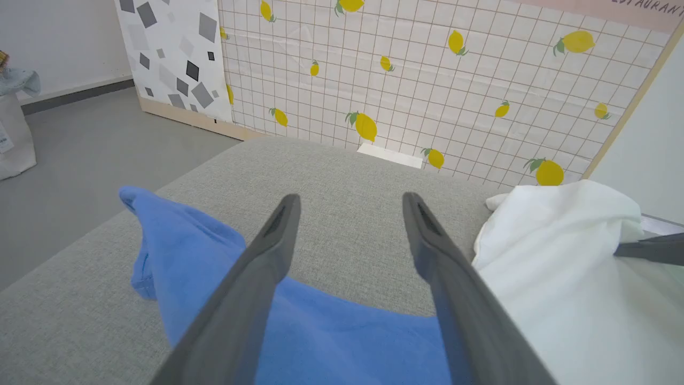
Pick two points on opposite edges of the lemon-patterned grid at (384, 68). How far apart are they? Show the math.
Physical size: about 122.8 cm
Edge pixels: (229, 36), (619, 117)
Apparent size = sqrt((619 - 229)^2 + (117 - 36)^2) = 398 px
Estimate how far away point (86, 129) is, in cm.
117.0
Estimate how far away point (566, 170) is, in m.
0.771
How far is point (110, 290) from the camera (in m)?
0.199
